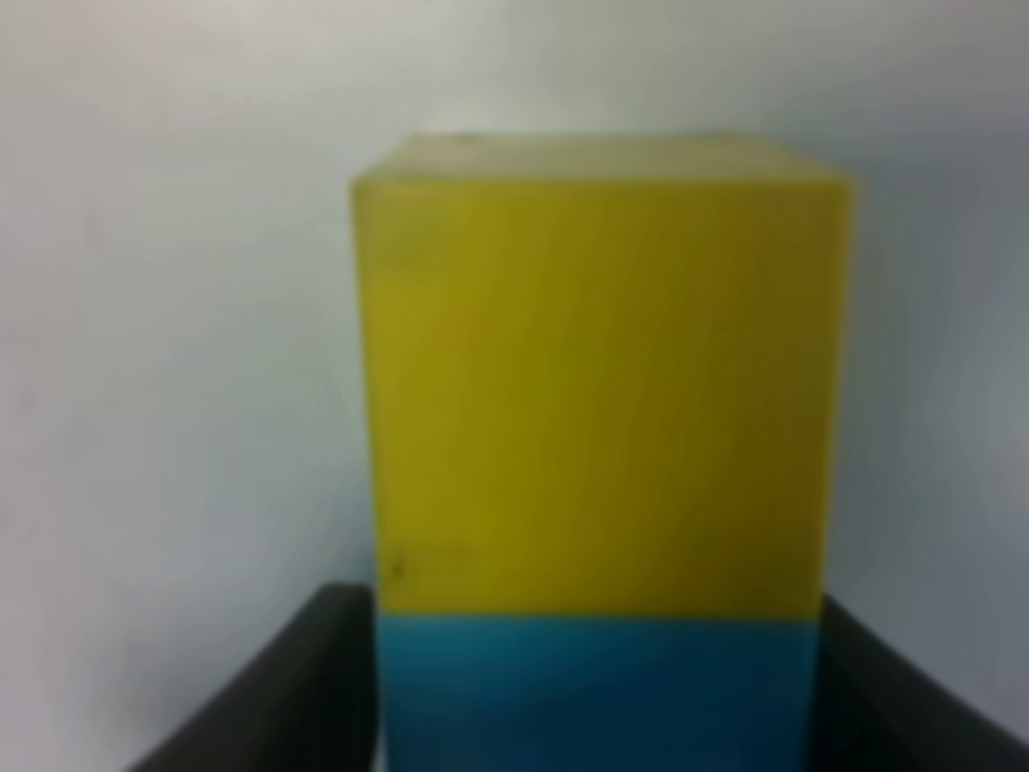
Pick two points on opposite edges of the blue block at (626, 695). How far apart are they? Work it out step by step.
Physical size ≈ 4.3 cm
Endpoints: (380, 692), (811, 698)
Size in the image = sqrt((811 - 380)^2 + (698 - 692)^2) = 431 px
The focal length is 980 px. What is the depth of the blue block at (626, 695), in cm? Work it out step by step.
Depth = focal length * physical size / size in the image = 980 * 4.3 / 431 = 9.8 cm
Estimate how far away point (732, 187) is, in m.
0.081
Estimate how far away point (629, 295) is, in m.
0.085
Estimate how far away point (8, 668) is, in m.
0.137
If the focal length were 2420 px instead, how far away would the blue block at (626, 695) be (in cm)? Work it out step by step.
Depth = focal length * physical size / size in the image = 2420 * 4.3 / 431 = 24.1 cm
